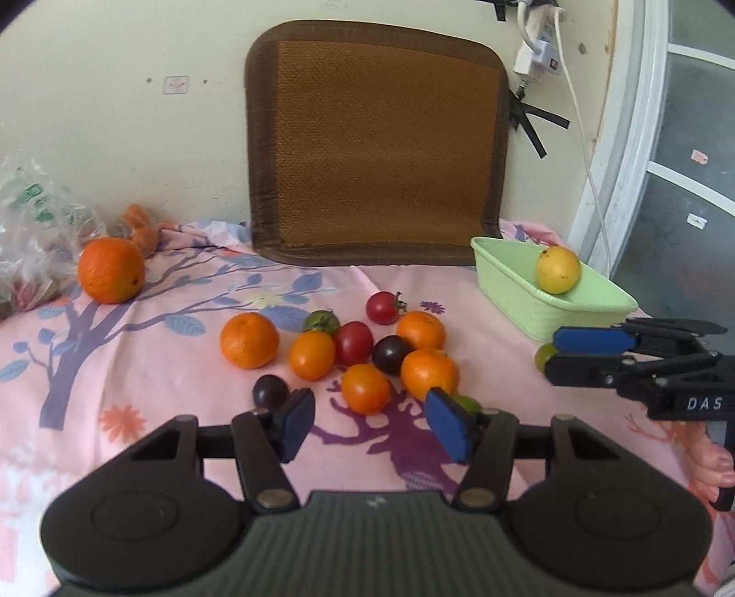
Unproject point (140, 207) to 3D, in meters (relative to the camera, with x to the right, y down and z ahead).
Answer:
(-0.305, -0.141, 0.353)

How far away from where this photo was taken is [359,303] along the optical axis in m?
0.323

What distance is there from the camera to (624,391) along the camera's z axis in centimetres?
13.9

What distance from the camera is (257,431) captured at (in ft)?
0.287

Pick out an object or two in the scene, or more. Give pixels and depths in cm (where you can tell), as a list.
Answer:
- green tomato [544, 357]
- brown woven mat [376, 152]: 42.8 cm
- yellow fruit [557, 269]: 38.3 cm
- pale green basin [518, 299]: 31.2 cm

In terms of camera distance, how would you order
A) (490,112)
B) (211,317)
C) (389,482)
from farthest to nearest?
(490,112), (211,317), (389,482)

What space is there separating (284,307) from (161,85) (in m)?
0.338

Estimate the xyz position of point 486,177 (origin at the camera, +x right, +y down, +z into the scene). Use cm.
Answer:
(17.6, -21.9, 49.4)

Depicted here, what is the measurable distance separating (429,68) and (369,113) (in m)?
0.110

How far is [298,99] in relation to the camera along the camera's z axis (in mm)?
359

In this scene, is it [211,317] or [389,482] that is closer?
[389,482]

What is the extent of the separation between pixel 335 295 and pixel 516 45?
50.3 cm

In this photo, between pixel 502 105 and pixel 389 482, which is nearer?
pixel 389 482

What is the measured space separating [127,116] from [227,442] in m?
0.451

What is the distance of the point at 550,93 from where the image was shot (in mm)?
462

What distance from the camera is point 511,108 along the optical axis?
45.4 centimetres

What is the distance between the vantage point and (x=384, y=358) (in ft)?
0.750

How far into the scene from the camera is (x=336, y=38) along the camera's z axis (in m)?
0.324
